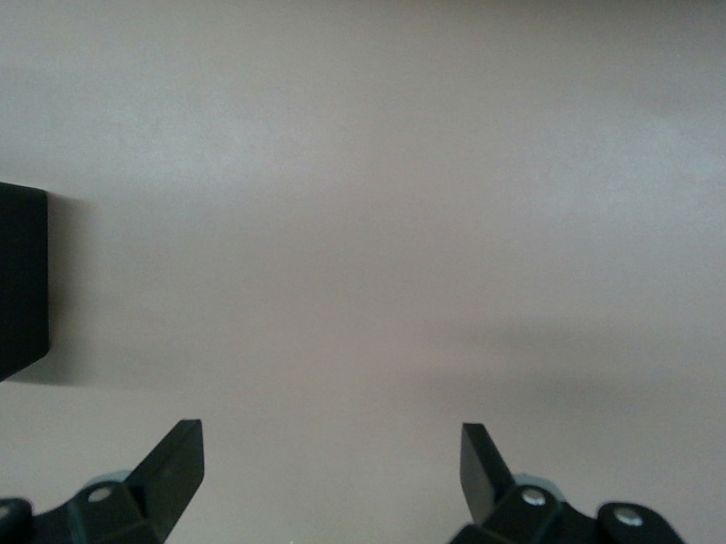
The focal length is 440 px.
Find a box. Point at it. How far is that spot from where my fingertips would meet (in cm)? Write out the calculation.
Where the fingertips would meet: pixel (336, 433), depth: about 16.4 cm
Box: pixel (20, 283), depth: about 51.1 cm
Forward = object depth - fingertip depth = 51.1 - 16.4 = 34.7 cm
Right of the fingertips: about -39.5 cm
Down from the fingertips: about -4.8 cm
Straight-line distance = sqrt(forward^2 + right^2 + down^2) = sqrt(34.7^2 + (-39.5)^2 + (-4.8)^2) = 52.8 cm
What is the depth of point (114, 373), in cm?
58.4
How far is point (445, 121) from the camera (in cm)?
54.2
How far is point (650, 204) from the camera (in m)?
0.552
